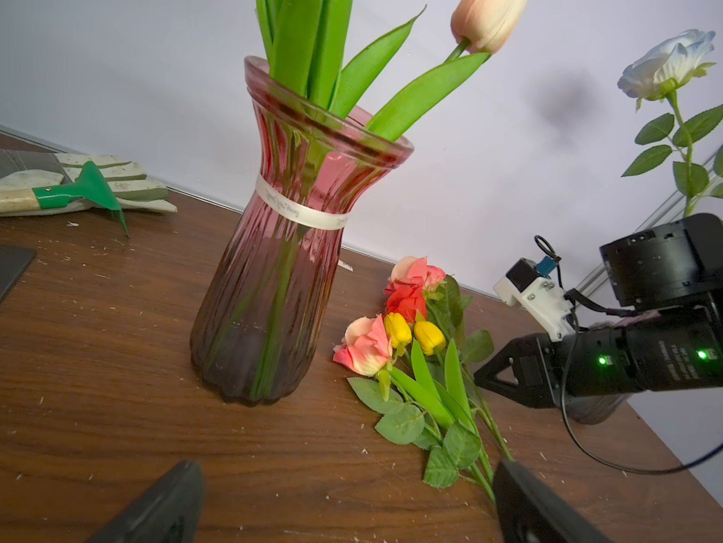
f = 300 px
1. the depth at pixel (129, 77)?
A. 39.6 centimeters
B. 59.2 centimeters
A
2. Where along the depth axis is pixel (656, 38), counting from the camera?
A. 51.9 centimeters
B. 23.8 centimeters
A
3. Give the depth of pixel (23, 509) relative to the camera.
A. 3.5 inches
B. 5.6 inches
B
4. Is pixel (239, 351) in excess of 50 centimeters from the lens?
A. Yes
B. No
B
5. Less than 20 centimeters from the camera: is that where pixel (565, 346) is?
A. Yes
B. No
B
